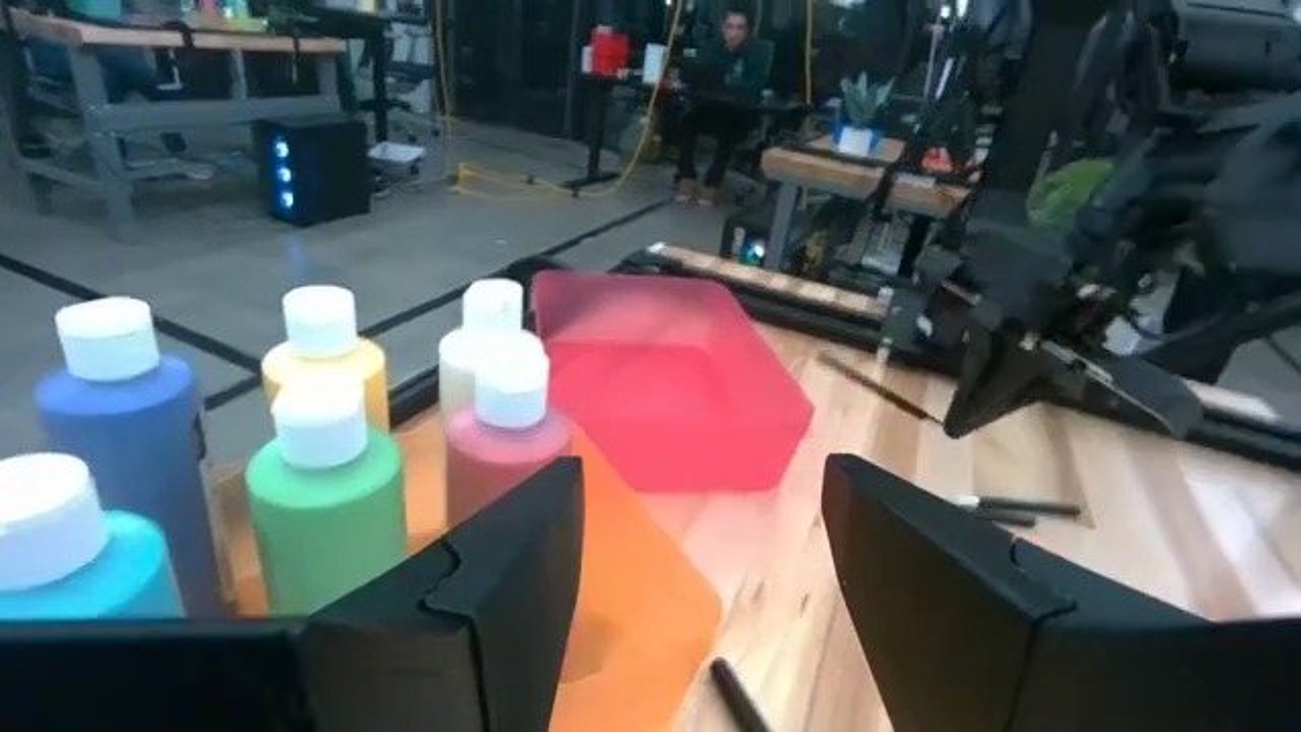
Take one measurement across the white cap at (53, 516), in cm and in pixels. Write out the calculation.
Real size: about 3.2 cm
Opposite edges: (53, 454), (53, 580)
Size in pixels = 580 - 454 = 126 px
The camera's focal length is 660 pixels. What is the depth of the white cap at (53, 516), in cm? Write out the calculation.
Depth = focal length * real size / size in pixels = 660 * 3.2 / 126 = 16.8 cm
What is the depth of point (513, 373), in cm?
24.4
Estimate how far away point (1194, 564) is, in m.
0.46
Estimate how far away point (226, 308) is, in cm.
250.8
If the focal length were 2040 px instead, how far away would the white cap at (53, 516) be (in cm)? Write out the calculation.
Depth = focal length * real size / size in pixels = 2040 * 3.2 / 126 = 51.8 cm
